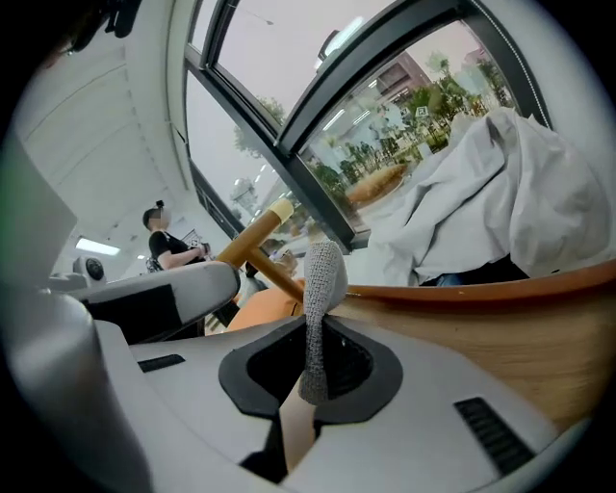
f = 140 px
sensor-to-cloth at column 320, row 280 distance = 10.4 centimetres
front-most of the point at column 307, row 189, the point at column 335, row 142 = The point at column 335, row 142
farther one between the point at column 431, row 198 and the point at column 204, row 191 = The point at column 204, row 191
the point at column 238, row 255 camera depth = 14.8 centimetres
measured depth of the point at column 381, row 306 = 12.3 centimetres
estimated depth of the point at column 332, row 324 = 8.6 centimetres
